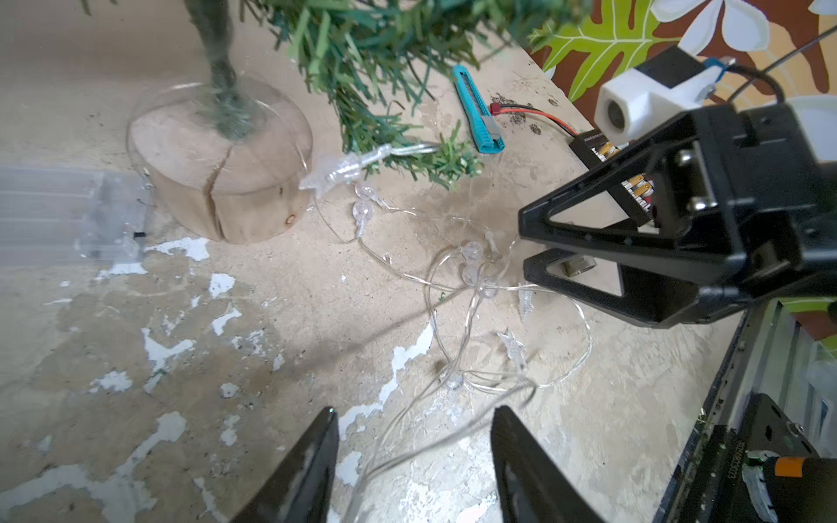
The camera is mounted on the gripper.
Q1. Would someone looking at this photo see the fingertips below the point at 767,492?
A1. No.

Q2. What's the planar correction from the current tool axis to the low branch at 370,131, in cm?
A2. Left by 2.0 cm, up by 7.7 cm.

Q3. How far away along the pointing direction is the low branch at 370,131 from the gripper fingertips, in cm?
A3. Approx. 7.1 cm.

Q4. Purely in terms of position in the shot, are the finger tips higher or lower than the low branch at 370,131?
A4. Lower.

